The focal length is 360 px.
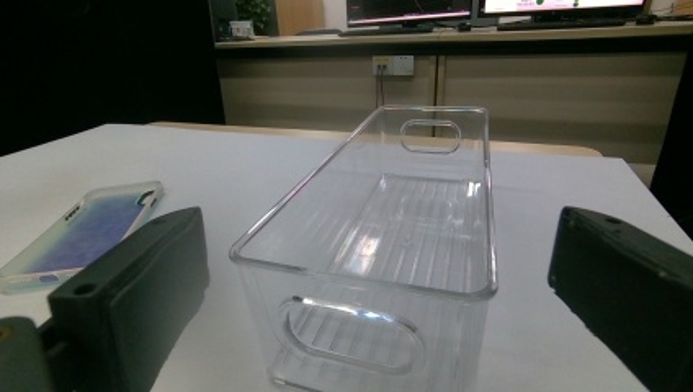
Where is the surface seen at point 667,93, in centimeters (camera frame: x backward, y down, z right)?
(-121.8, -35.5, 111.5)

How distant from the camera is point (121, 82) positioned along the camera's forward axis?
3.414 feet

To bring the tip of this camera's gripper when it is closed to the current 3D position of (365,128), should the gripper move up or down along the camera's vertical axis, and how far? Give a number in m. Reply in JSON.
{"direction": "up", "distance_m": 0.066}

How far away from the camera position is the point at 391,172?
363 mm

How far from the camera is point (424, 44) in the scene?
4.521 feet

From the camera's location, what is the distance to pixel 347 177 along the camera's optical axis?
0.862ft

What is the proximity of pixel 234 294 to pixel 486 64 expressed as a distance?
1.405 m

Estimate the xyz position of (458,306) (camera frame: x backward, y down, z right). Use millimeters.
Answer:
(-112, 35, 36)

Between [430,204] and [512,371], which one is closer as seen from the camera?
[512,371]

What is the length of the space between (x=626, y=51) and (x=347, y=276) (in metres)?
1.520

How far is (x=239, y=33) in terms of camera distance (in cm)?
200.9

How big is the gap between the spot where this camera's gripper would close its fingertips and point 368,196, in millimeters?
213

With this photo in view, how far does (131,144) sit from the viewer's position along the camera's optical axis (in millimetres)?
523

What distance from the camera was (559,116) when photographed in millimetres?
1354

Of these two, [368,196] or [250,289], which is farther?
[368,196]

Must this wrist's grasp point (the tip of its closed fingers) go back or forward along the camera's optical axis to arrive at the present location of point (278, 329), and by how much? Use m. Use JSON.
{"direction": "forward", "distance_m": 0.039}

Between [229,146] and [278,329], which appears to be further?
[229,146]

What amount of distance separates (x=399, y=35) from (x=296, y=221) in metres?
1.452

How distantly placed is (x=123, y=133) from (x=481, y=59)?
4.101 feet

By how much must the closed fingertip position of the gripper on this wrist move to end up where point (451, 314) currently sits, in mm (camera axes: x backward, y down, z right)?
(-2, 30, 26)

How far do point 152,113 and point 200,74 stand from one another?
26.8cm

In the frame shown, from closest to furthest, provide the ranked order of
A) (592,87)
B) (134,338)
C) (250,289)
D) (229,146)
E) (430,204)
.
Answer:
(134,338) → (250,289) → (430,204) → (229,146) → (592,87)

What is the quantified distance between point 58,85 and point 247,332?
3.322ft

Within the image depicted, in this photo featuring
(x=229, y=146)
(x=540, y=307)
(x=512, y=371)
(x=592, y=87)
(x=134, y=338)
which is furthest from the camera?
(x=592, y=87)

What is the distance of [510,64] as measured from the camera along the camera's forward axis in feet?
4.356

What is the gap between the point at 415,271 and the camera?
23.7 centimetres

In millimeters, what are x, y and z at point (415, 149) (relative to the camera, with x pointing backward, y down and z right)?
(-348, -46, 69)
